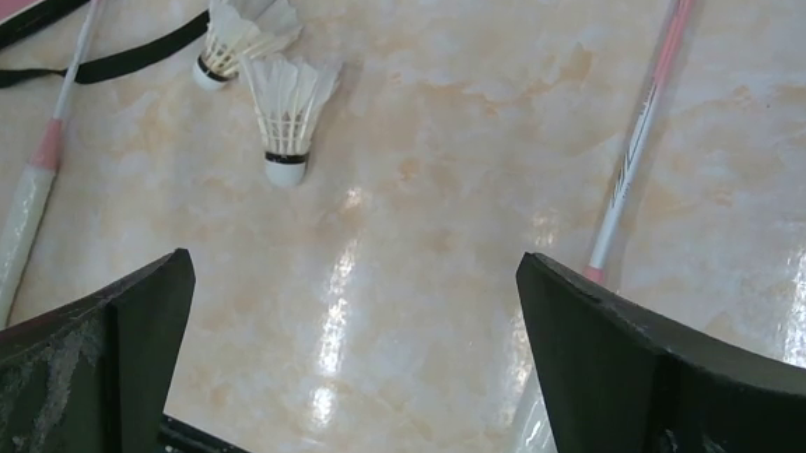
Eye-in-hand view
### Counting objects from the left edge of the photo, would the white shuttlecock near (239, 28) be counted before the pink racket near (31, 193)?
No.

### If you trim the photo inward from its right edge, which gets cut off first, the white shuttlecock or the pink racket?
The white shuttlecock.

### In a top-to-bottom list of what's in the photo, would the pink racket be placed ahead of the white shuttlecock?
No.

